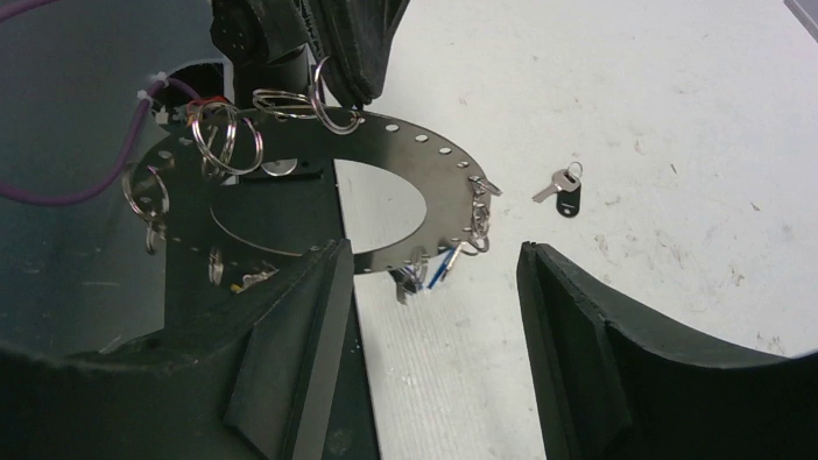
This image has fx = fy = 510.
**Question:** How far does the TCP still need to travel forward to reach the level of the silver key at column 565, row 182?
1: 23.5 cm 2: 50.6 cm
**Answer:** 1

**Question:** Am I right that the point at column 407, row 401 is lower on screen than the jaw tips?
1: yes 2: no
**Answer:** 1

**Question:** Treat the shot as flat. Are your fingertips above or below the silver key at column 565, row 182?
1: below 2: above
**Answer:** 1

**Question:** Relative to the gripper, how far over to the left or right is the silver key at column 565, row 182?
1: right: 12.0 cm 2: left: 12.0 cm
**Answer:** 1

